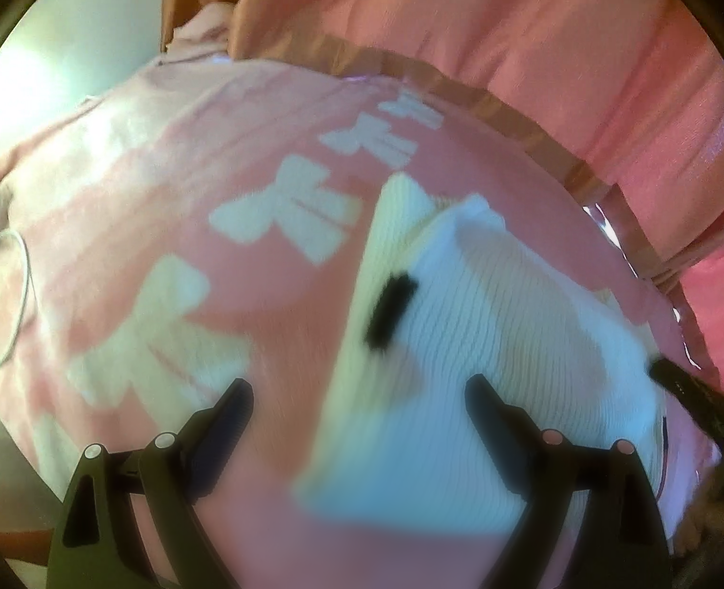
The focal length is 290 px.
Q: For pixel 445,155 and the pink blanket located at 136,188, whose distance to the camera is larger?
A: pixel 445,155
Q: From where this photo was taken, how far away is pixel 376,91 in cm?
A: 33.7 centimetres
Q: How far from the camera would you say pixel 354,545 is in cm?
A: 11.4 centimetres
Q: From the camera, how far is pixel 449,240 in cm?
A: 19.6 centimetres
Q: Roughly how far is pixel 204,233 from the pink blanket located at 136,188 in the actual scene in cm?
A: 8.2 centimetres
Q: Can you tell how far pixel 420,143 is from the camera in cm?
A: 30.0 centimetres
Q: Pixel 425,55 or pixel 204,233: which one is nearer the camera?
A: pixel 204,233
